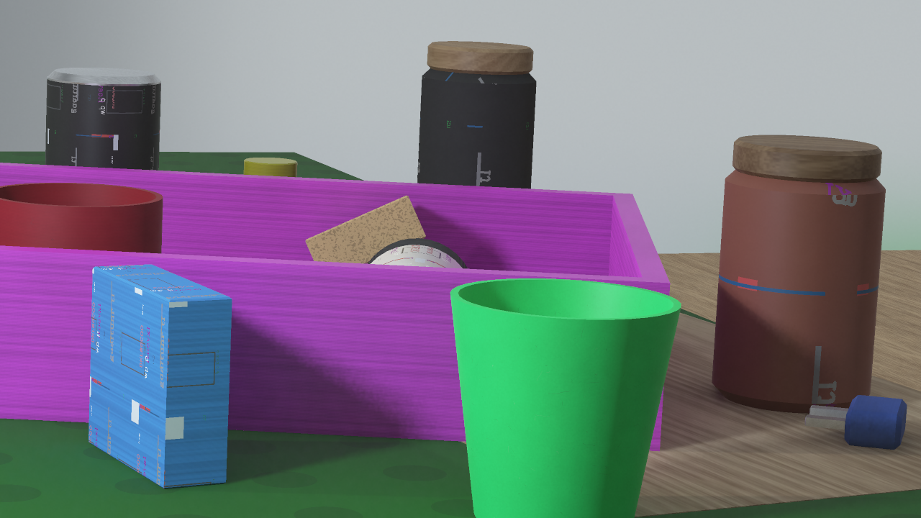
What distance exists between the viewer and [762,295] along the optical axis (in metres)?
1.141

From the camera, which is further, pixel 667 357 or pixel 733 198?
pixel 733 198

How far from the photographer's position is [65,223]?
108.4cm

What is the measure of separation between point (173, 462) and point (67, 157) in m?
0.471

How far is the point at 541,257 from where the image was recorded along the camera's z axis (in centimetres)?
133.8

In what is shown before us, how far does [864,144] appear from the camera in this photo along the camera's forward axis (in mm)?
1169

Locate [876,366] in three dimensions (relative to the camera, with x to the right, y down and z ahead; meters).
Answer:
(0.853, 0.221, 4.945)

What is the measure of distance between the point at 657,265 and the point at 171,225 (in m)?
0.350

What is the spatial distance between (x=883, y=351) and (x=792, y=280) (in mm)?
4051

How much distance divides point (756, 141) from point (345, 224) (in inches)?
8.79

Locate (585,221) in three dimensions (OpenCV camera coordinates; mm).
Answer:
(69, -21, 1335)

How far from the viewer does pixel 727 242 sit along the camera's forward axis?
1.158 m

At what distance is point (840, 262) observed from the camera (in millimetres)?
1135

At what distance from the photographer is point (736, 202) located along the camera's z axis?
1150 millimetres

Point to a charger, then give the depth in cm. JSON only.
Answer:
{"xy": [864, 421], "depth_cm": 108.0}

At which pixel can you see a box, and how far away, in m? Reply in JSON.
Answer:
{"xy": [160, 374], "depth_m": 0.953}

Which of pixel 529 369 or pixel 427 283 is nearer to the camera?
pixel 529 369

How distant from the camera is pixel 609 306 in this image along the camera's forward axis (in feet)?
3.162

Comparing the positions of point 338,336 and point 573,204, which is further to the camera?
point 573,204
